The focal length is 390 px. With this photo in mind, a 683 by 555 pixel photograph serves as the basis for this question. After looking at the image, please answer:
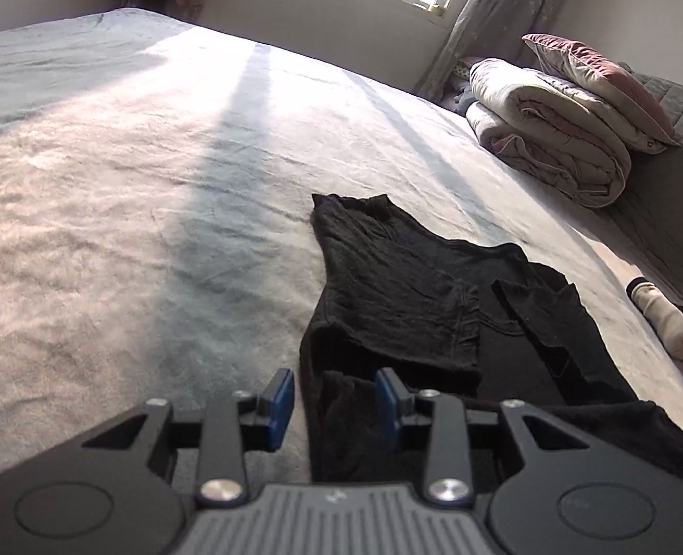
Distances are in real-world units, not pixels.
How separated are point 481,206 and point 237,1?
2.328 meters

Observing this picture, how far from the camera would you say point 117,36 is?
0.767 m

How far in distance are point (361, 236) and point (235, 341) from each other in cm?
15.7

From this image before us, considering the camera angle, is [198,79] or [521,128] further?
[521,128]

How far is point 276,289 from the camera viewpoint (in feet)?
0.803

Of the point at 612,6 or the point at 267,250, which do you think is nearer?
the point at 267,250

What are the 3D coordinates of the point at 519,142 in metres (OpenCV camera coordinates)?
(0.504, -0.382, 0.976)

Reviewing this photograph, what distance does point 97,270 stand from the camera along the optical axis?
0.195 meters

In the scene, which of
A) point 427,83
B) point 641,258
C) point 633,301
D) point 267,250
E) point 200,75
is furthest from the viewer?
point 427,83

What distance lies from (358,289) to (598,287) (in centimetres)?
46.4

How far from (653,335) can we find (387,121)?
0.676m

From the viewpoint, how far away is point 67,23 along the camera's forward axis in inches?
30.76

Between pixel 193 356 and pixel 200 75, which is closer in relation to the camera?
pixel 193 356

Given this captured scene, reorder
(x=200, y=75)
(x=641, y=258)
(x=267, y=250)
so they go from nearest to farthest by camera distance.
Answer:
(x=267, y=250) < (x=200, y=75) < (x=641, y=258)

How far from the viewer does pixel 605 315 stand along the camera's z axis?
0.443 meters

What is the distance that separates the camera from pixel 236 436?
78mm

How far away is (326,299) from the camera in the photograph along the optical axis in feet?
0.801

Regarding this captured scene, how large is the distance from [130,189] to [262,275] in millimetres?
135

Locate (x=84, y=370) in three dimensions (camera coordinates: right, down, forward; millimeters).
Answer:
(-118, 42, 147)

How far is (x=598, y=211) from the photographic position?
1036 mm

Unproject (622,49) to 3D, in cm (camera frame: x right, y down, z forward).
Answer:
(136.0, -110.5, 126.5)

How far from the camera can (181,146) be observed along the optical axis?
35.8 cm

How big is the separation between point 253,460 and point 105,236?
0.169 m
